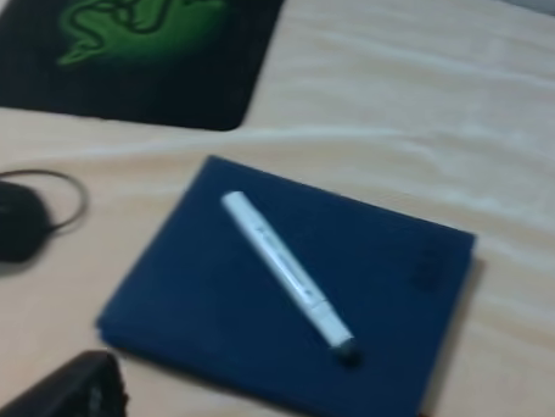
Q1. Set the gripper width for the notebook: how wide is it?
A1. Best guess: 20.7 centimeters.

Q2. The notebook — depth?
A2. 47.3 centimeters or so.

